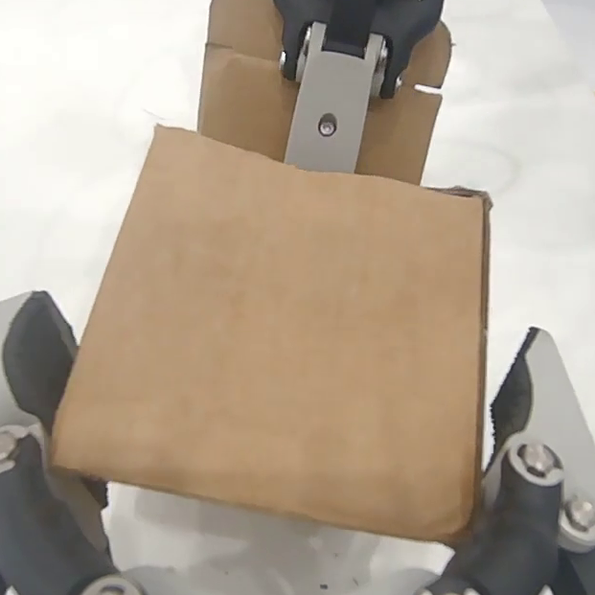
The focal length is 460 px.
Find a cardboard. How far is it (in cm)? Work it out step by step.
Location: (285, 347)
Opposite edges: (98, 296), (483, 373)
Size in pixels = √((483 − 98)² + (373 − 296)²) = 393 px
True size ≈ 8.7 cm
Distance = focal length × true size ÷ size in pixels = 460 × 8.7 ÷ 393 = 10.2 cm
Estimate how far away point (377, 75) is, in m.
0.138
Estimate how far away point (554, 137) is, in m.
0.293
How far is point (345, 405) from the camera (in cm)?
9.5
